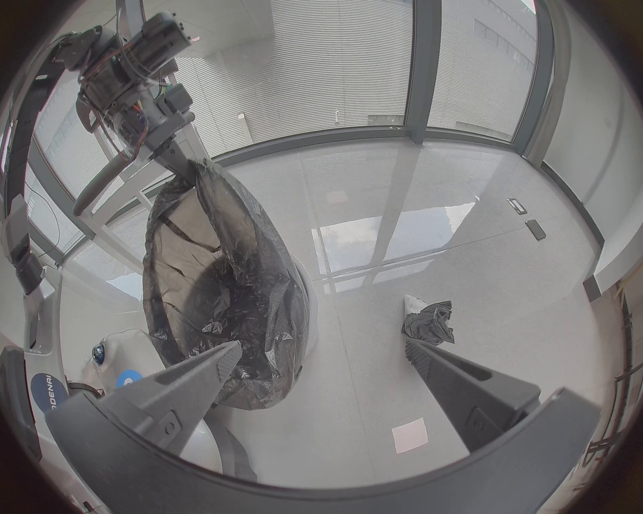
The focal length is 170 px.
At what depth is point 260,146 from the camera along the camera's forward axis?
2.975 ft

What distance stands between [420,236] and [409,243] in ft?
0.201

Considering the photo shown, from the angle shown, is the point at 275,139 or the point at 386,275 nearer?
the point at 386,275

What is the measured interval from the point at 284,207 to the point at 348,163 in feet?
1.387

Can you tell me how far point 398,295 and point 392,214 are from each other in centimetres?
31.4

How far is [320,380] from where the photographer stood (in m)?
0.354

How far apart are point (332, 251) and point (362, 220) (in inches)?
6.83

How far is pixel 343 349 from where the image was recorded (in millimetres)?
391

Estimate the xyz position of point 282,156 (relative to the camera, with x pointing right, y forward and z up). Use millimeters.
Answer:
(-232, 932, 595)

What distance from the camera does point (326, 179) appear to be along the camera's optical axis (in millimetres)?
760

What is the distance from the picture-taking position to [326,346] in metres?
0.399

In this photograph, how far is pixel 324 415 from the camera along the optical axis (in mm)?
306

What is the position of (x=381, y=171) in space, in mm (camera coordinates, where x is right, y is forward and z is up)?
(292, 762, 412)

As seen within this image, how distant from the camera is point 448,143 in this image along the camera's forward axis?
0.958m

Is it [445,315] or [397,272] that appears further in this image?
[397,272]

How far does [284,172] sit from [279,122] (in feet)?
1.274

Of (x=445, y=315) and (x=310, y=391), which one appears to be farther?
(x=310, y=391)

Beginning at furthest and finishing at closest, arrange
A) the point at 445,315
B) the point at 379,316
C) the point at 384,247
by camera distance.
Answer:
the point at 384,247 > the point at 379,316 > the point at 445,315

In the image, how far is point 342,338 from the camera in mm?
406

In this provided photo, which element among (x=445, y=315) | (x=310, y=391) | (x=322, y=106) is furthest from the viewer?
(x=322, y=106)

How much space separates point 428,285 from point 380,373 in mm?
278

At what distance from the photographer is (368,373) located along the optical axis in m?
0.352

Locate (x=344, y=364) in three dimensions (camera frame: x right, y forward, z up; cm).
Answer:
(5.4, 37.0, -25.7)
